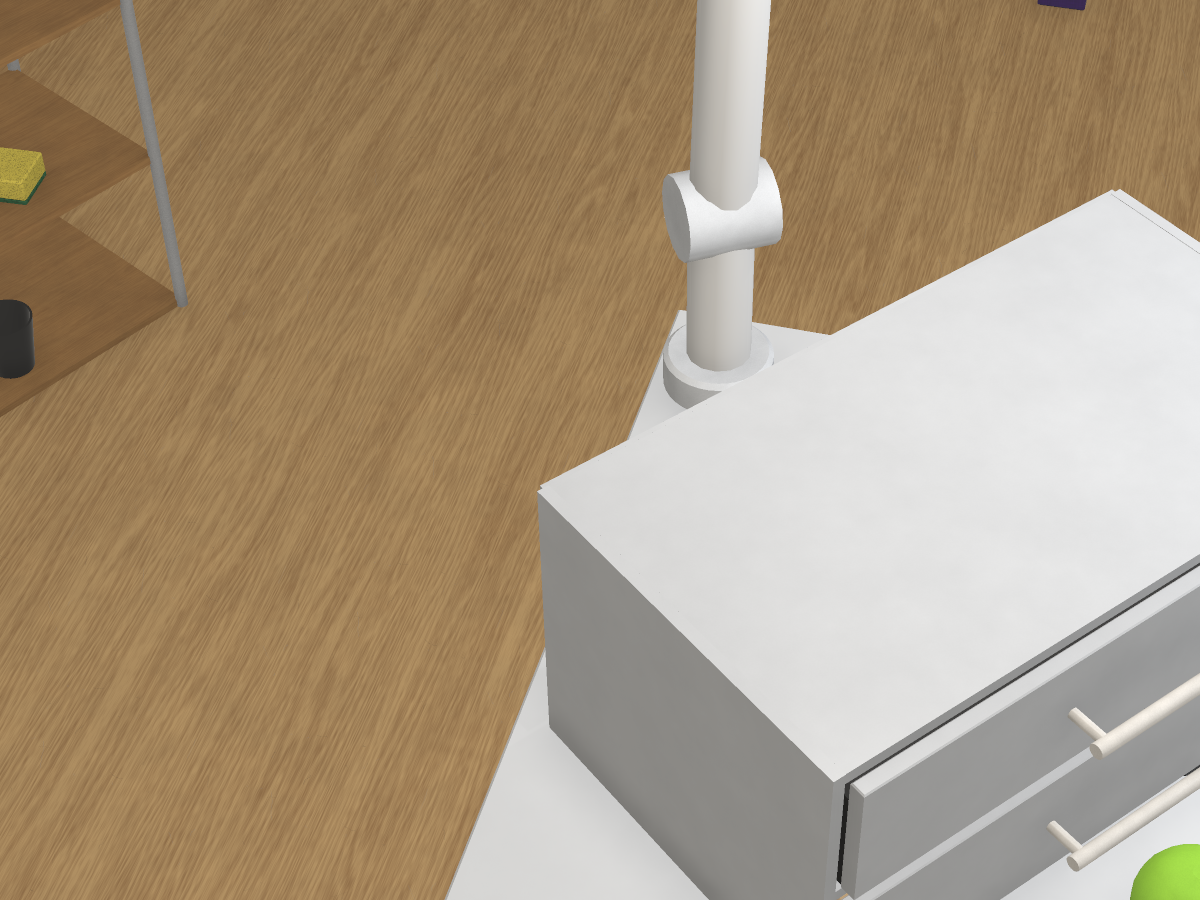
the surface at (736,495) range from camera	1.4 metres.
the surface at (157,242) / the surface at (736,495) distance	2.0 metres.
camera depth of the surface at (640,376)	3.0 metres.
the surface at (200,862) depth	2.5 metres.
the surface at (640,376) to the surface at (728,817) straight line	1.6 metres.
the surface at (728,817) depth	1.4 metres.
